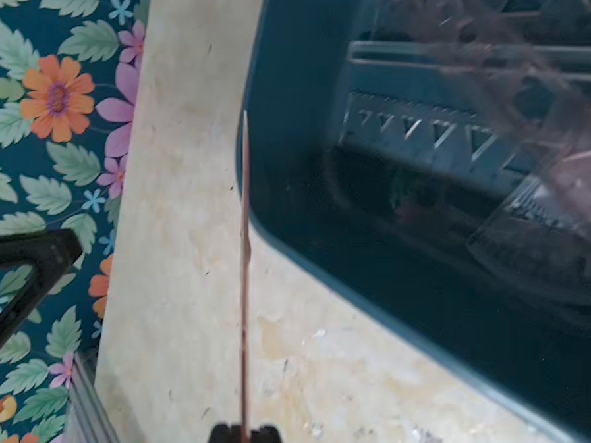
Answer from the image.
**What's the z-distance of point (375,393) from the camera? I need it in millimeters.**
From where the picture was taken, point (375,393) is about 258 millimeters away.

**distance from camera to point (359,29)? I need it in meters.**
Point (359,29) sits 0.266 meters from the camera.

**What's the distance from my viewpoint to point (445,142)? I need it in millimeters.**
Point (445,142) appears at a camera distance of 228 millimeters.

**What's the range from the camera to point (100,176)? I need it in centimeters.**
The camera is separated from point (100,176) by 59.6 centimeters.

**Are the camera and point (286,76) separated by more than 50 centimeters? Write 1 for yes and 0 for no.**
0

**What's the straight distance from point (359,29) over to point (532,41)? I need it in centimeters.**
The 3D distance between point (359,29) and point (532,41) comes to 9.8 centimeters.

